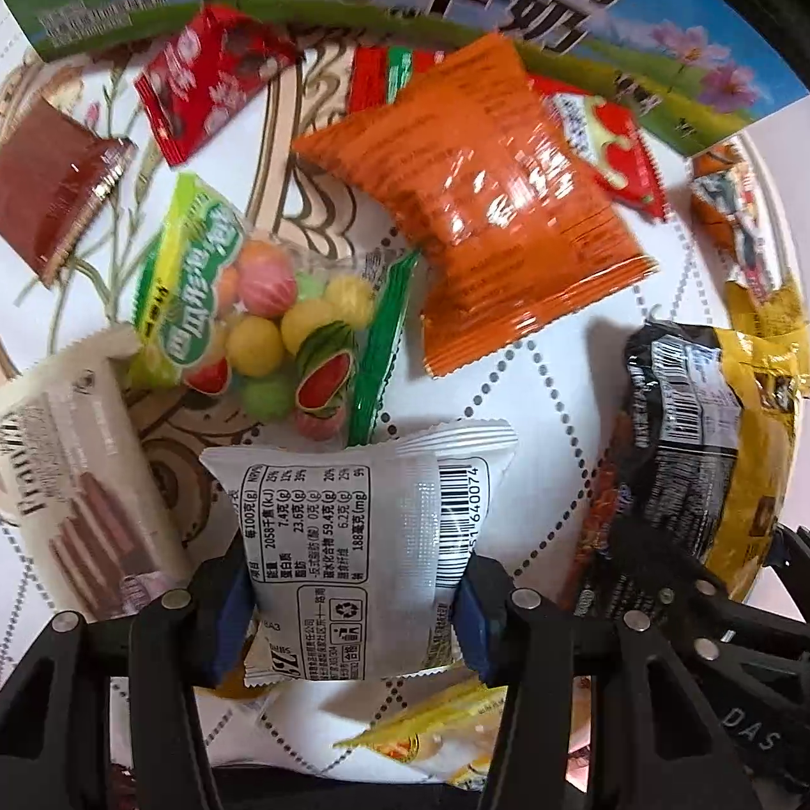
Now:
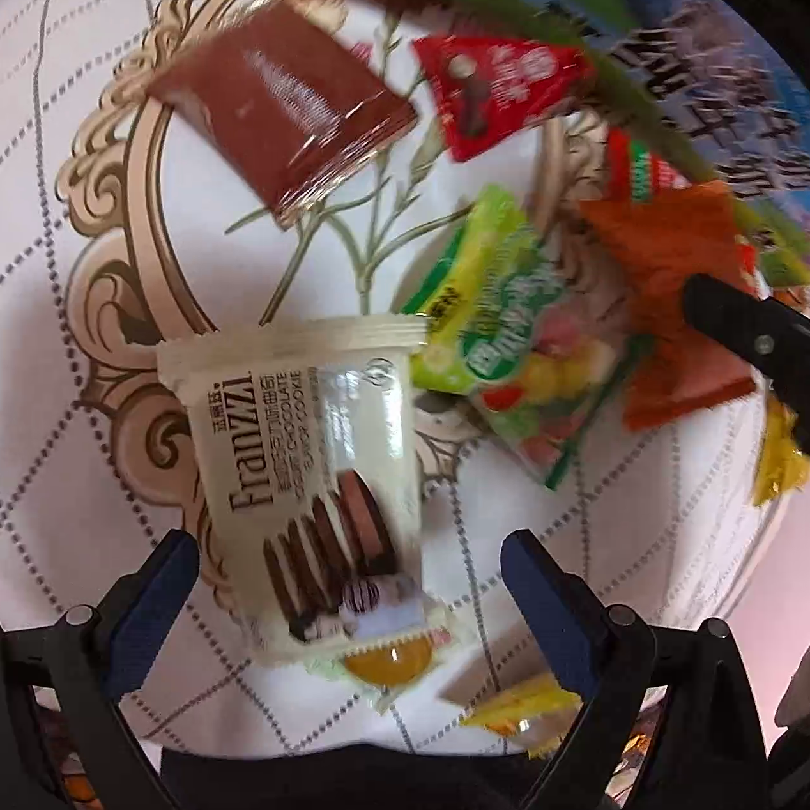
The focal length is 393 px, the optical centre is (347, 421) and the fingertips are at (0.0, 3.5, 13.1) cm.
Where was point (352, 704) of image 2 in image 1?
[228, 719]
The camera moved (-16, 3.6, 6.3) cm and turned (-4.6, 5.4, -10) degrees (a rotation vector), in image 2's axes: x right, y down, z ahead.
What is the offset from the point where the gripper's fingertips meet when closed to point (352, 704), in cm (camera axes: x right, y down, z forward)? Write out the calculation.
In image 1: (228, 719)
Lens distortion: too large to triangulate
Estimated depth ≈ 13.6 cm
Right of the camera ≈ 0.2 cm
Down from the camera ≈ 12.1 cm
From the fingertips = (right, down, depth) - fingertips = (0.2, 12.1, 13.6) - (0.0, 3.5, 13.1) = (0.2, 8.6, 0.5) cm
Would the fingertips close on that exact spot? no
